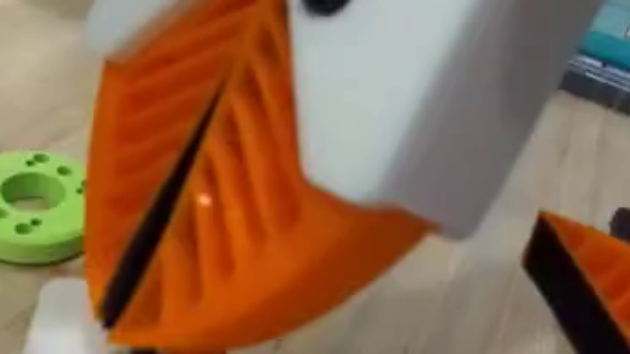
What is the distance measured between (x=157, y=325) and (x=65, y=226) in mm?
256

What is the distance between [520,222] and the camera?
0.549 meters

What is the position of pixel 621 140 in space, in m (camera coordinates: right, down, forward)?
(0.309, -0.036, 0.738)

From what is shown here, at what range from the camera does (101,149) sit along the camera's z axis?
155 millimetres

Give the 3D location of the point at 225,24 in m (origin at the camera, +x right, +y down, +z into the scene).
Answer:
(-0.019, -0.032, 0.142)

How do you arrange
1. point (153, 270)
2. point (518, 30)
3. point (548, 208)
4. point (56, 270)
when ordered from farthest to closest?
1. point (548, 208)
2. point (56, 270)
3. point (153, 270)
4. point (518, 30)

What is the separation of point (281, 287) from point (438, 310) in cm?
33.2

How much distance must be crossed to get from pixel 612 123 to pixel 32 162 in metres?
0.615

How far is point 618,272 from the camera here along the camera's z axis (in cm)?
12.4

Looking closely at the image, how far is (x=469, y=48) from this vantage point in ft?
0.343

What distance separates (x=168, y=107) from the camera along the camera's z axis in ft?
0.490

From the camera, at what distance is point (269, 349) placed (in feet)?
1.193

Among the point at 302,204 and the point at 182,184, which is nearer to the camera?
the point at 302,204

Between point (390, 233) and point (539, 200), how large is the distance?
49.8 cm

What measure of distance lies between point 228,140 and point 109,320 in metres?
0.042

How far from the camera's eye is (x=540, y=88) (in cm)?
12.7

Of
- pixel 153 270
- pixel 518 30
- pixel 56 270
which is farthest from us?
pixel 56 270

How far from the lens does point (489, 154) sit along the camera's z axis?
123mm

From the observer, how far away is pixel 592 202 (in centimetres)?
60.8

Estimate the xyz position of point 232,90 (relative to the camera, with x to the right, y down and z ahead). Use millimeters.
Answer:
(-17, -17, 134)

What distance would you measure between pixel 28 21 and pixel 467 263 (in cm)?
43.7

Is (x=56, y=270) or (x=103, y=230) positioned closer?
(x=103, y=230)

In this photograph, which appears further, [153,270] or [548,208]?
[548,208]
